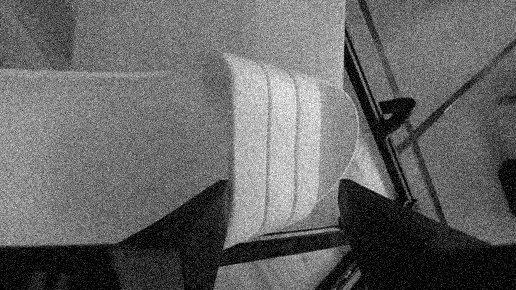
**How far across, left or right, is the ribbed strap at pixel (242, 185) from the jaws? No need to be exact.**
Left: 19mm.

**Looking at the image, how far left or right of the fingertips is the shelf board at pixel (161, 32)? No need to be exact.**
Left: 73mm.

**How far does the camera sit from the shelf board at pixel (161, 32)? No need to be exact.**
About 159mm.

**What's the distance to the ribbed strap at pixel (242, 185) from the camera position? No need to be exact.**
About 108mm.

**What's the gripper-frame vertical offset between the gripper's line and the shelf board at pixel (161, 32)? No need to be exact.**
Up: 65mm.

